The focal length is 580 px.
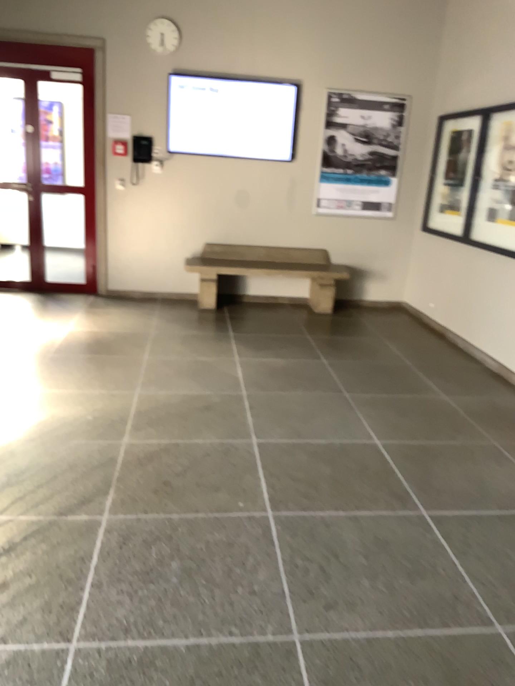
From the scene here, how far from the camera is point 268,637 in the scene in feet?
5.99

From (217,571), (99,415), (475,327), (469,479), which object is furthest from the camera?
(475,327)

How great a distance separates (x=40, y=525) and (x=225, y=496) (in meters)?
0.78

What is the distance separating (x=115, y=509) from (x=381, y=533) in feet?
3.67

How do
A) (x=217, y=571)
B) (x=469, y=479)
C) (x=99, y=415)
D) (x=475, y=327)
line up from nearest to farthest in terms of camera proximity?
(x=217, y=571)
(x=469, y=479)
(x=99, y=415)
(x=475, y=327)

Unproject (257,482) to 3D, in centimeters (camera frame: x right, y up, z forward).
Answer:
(-1, -67, 272)

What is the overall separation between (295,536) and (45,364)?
2.40 metres

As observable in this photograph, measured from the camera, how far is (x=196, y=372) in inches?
161

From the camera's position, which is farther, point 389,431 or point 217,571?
point 389,431

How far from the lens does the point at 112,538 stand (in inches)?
88.9

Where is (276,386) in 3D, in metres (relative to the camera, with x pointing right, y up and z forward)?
(0.12, -0.31, 3.93)

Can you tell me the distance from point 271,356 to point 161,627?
2821 mm

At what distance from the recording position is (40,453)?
9.39 feet

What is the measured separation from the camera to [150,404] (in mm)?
3502

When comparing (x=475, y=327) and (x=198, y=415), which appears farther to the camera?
(x=475, y=327)

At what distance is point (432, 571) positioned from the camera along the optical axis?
2.19 metres

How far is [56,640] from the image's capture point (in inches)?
69.9

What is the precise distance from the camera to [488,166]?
4.75 m

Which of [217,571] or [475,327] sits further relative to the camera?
[475,327]

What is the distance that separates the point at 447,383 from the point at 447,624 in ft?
8.21

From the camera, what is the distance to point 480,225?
4.81m

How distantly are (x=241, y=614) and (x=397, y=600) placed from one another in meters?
0.55

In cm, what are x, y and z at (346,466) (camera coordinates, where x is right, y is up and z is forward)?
(44, -64, 293)
